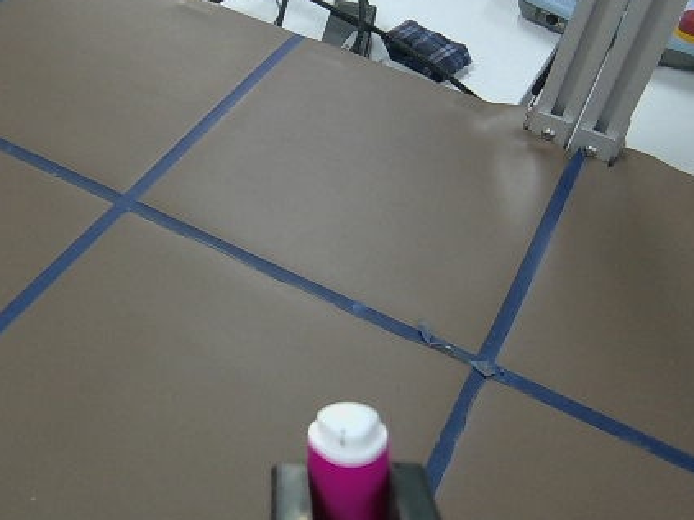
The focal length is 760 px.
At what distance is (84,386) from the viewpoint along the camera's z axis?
1.311 ft

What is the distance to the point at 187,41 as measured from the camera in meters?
0.619

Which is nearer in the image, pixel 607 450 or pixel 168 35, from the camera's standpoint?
pixel 607 450

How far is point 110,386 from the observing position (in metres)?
0.402

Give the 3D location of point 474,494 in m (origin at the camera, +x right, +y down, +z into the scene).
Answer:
(0.063, 0.117, 0.389)

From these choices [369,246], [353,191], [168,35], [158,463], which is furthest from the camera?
[168,35]

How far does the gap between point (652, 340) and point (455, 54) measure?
15.07 inches

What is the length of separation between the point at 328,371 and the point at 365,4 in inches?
19.21

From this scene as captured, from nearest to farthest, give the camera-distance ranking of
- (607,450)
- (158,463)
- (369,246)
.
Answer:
(158,463) < (607,450) < (369,246)

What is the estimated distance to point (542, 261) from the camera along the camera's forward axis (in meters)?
0.501

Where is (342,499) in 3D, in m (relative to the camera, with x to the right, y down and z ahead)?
(-0.001, 0.044, 0.140)

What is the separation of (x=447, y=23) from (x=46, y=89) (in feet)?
1.460

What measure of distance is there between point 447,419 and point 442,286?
0.304 feet

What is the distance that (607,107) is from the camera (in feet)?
1.791

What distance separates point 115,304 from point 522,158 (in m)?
0.309

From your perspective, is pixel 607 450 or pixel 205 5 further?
pixel 205 5

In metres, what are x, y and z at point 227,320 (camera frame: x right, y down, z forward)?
(-0.069, 0.035, 0.440)

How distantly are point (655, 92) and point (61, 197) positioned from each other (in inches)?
23.16

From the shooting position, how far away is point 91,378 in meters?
0.403

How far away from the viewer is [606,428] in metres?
0.425

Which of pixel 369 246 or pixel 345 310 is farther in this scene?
pixel 369 246

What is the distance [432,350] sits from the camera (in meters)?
0.444

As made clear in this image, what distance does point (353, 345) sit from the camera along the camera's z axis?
17.31 inches
